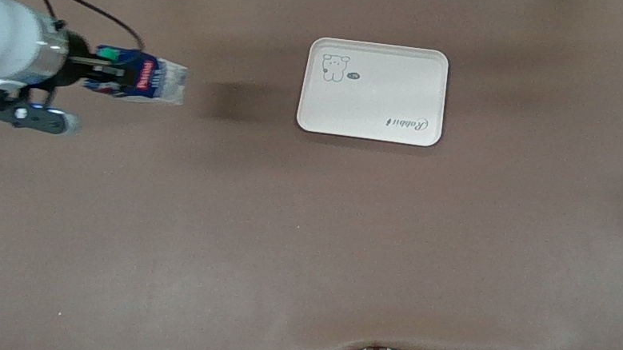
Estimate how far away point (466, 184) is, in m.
1.064
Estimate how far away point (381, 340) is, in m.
0.947
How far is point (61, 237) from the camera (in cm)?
104.6
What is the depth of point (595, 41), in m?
1.174
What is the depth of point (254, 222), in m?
1.051
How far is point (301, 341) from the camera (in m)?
0.963
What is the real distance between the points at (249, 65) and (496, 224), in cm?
62.5
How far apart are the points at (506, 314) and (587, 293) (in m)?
0.158
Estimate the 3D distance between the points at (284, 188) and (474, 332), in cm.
45.4
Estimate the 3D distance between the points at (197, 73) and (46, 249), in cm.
45.6
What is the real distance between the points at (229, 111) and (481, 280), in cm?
62.2
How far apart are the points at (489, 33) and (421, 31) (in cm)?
15.3
